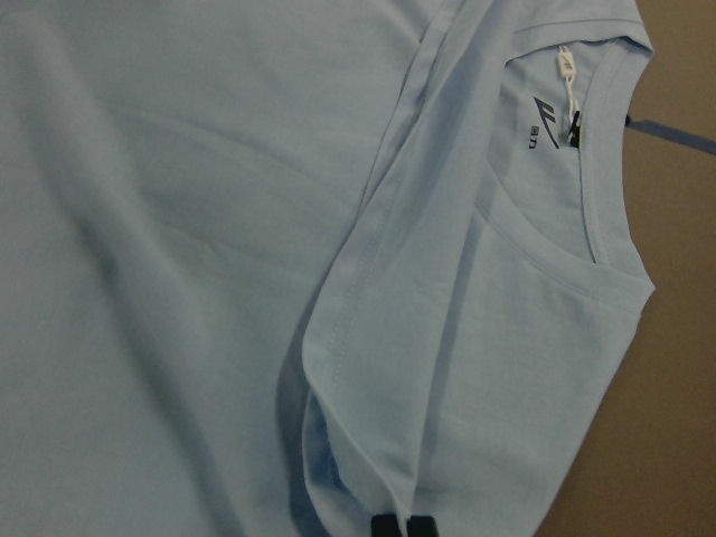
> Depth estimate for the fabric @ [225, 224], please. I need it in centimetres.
24.0 cm
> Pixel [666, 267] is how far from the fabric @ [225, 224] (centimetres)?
21.6 cm
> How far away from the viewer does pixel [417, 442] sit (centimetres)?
20.0 cm
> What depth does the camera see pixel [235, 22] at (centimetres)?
28.8 cm
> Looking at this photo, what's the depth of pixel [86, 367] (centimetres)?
20.8 cm
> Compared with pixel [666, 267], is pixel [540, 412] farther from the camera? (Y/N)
N
